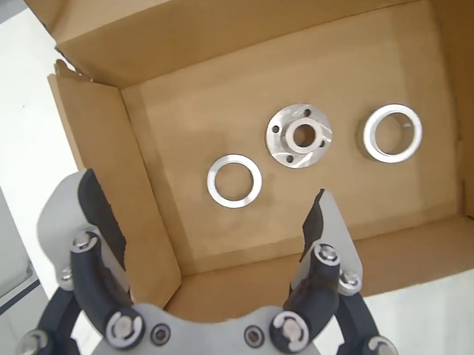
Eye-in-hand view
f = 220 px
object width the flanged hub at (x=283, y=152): 2.2in
